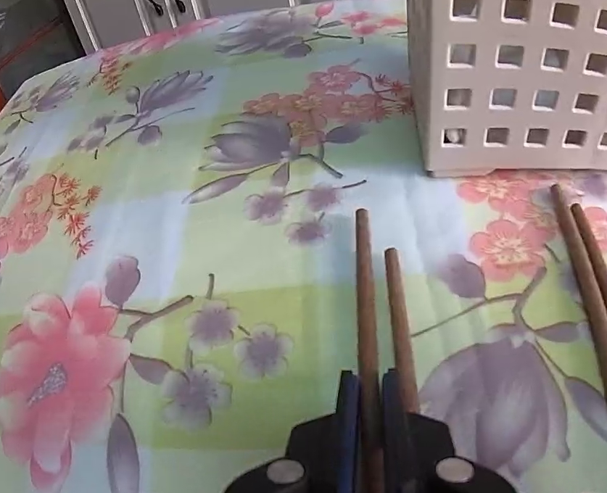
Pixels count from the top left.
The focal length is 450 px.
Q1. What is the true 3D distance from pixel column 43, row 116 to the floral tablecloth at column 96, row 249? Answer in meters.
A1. 0.184 m

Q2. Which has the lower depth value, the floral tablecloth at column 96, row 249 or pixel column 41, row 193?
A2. the floral tablecloth at column 96, row 249

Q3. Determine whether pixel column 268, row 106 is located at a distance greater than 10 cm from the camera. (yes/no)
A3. yes

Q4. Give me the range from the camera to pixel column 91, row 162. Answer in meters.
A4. 0.237 m

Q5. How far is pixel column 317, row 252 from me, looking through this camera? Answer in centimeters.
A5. 16.6 cm

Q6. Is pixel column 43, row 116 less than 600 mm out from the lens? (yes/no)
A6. yes

